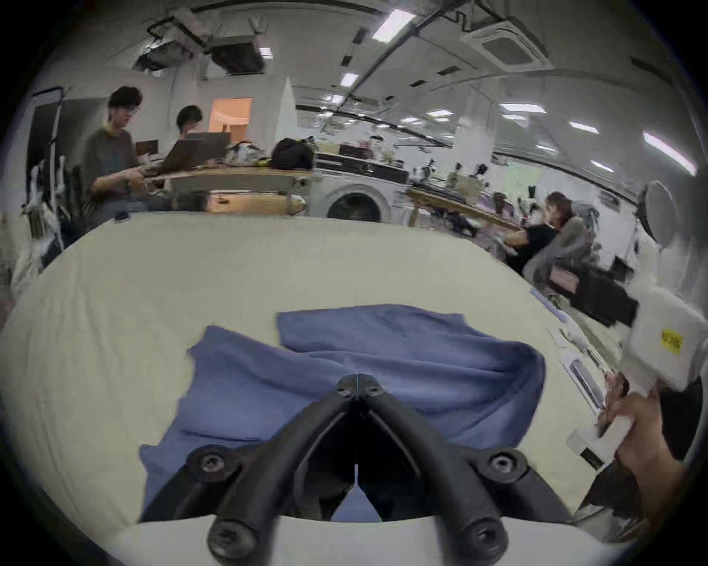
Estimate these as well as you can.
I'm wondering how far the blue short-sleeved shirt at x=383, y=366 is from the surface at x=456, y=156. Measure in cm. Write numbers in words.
seven hundred two centimetres
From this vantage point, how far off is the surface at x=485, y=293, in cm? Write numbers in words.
fifty-six centimetres
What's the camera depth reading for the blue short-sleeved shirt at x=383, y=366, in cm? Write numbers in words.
twenty-four centimetres
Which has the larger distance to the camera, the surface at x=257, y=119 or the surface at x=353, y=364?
the surface at x=257, y=119
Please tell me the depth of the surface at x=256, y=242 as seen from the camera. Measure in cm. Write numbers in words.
fifty-five centimetres
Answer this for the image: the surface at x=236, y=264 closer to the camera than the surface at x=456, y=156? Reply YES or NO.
YES
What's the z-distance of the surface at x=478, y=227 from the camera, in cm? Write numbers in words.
three hundred seventy-six centimetres
